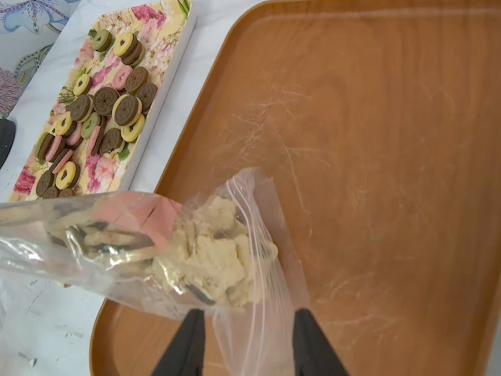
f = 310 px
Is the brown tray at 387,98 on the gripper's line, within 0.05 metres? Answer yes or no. No
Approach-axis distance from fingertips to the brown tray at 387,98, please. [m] 0.119 metres
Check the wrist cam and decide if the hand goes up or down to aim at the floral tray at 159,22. Up
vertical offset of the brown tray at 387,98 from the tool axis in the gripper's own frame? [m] 0.034 metres up
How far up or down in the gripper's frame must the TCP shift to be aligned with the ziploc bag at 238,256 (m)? 0.023 metres down
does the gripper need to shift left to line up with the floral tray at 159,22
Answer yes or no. Yes
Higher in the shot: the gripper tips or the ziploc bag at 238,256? The ziploc bag at 238,256
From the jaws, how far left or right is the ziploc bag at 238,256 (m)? 0.006 metres to the left
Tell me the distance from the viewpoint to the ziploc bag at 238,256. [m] 0.155 metres
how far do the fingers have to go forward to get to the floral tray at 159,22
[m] 0.333 metres
